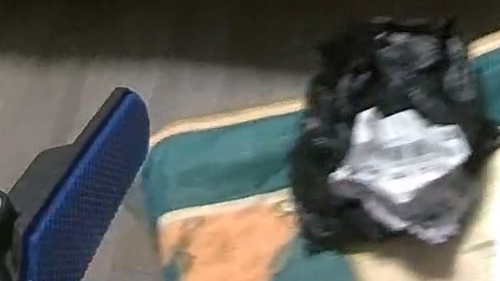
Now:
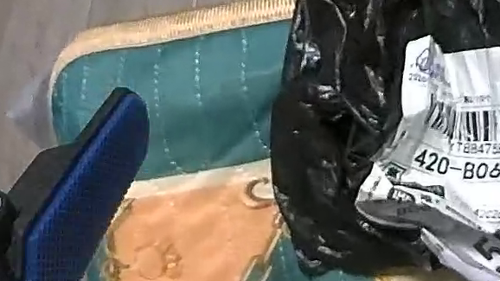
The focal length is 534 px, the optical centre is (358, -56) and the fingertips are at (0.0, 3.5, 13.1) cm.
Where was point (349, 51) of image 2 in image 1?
[330, 117]
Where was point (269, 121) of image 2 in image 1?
[290, 165]
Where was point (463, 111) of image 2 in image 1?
[391, 145]
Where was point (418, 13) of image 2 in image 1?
[369, 97]
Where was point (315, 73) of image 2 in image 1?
[313, 132]
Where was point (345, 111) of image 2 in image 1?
[328, 150]
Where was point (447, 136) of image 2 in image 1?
[381, 157]
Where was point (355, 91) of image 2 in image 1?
[333, 138]
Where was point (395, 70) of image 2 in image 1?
[352, 125]
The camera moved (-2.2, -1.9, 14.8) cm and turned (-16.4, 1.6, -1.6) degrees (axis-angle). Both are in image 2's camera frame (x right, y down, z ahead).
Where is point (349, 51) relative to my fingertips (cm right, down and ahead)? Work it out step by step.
In image 1: (330, 117)
Lens distortion: too large to triangulate
Estimated depth ≈ 14.1 cm
Right of the camera = (x − centre x) × depth / focal length = (349 − 358) × 14.1 / 534 = -0.2 cm
Down from the camera = (y − centre y) × depth / focal length = (51 − (-56)) × 14.1 / 534 = 2.8 cm
Offset = (right, down, depth) − fingertips = (-0.2, 2.8, 14.1) − (0.0, 3.5, 13.1) = (-0.2, -0.7, 1.0) cm
Between the fingers? maybe
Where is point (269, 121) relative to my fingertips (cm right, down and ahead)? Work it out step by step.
In image 1: (290, 165)
Lens distortion: too large to triangulate
Estimated depth ≈ 18.0 cm
Right of the camera ≈ -3.1 cm
Down from the camera ≈ 6.3 cm
Offset = (right, down, depth) − fingertips = (-3.1, 6.3, 18.0) − (0.0, 3.5, 13.1) = (-3.1, 2.8, 4.9) cm
Between the fingers? no
